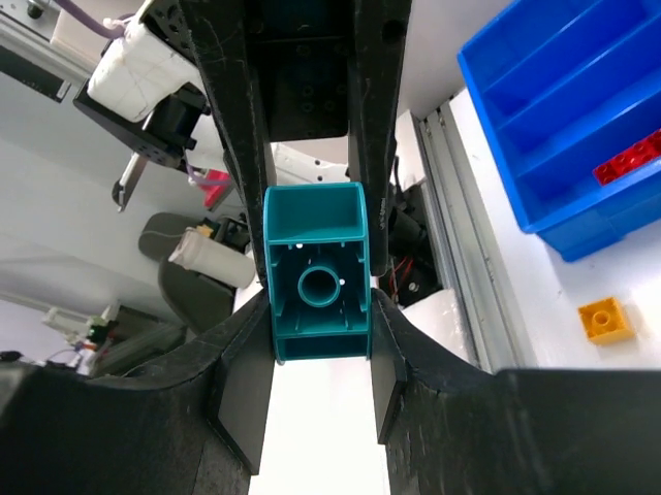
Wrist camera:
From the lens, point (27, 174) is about 232.9 cm away.
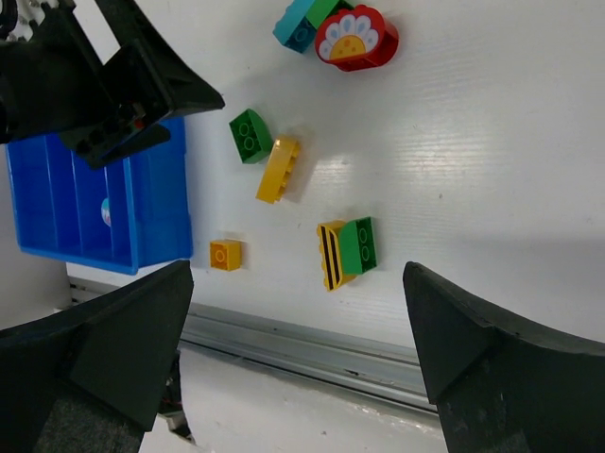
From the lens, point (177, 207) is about 46.4 cm away.
